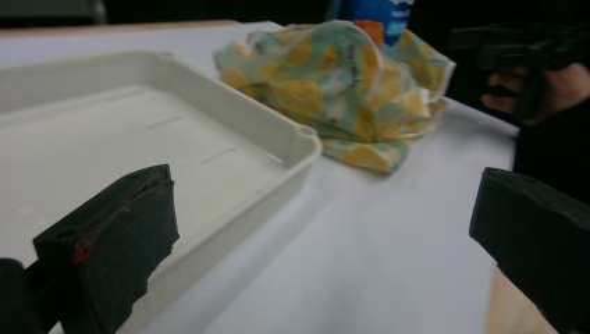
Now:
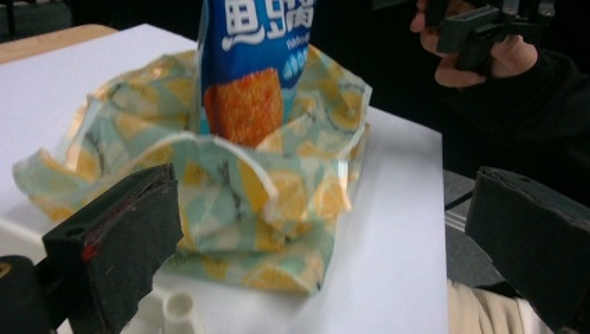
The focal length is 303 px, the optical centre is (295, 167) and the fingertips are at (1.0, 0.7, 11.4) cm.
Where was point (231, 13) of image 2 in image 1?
out of view
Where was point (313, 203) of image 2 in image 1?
[402, 96]
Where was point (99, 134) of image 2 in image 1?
[264, 43]
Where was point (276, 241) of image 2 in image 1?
[368, 131]
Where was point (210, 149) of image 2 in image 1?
[346, 32]
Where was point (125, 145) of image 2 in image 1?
[281, 44]
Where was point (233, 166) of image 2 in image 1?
[358, 46]
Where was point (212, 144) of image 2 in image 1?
[348, 27]
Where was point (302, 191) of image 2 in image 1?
[396, 83]
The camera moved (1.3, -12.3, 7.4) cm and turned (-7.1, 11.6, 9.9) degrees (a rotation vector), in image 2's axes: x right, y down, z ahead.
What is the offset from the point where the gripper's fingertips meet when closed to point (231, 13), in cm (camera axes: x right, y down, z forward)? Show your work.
In image 1: out of view, so can't triangulate
Depth: about 18.4 cm
Right of the camera = (x - centre x) * depth / focal length = (231 - 295) * 18.4 / 303 = -3.9 cm
Down from the camera = (y - centre y) * depth / focal length = (13 - 167) * 18.4 / 303 = -9.4 cm
Offset = (right, down, depth) - fingertips = (-3.9, -9.4, 18.4) - (1.0, 0.7, 11.4) = (-4.9, -10.1, 7.0) cm
Would closing now pinch that exact spot? no
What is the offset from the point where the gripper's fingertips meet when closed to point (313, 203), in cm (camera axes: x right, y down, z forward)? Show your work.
In image 1: (402, 96)
Lens distortion: small
Corrected for the turn = (402, 96) rotated by (7.1, -11.6, -9.9) degrees = (323, 47)
Shift in y = 47 - 203 = -156 px
Pixels from centre = 47 - 167 = -120 px
Depth = (focal length * move down - pixels from centre * move ahead) / shift = (303 * (-12.3) - (-120) * 7.4) / (-156) = (-3726.9 - (-888)) / (-156) = -2838.9 / (-156) = 18.2 cm
Right of the camera = (x - centre x) * depth / focal length = (313 - 295) * 18.2 / 303 = 1.1 cm
Down from the camera = (y - centre y) * depth / focal length = (203 - 167) * 18.2 / 303 = 2.2 cm
Offset = (right, down, depth) - fingertips = (1.1, 2.2, 18.2) - (1.0, 0.7, 11.4) = (0.1, 1.5, 6.8) cm
Would closing now pinch that exact spot? no
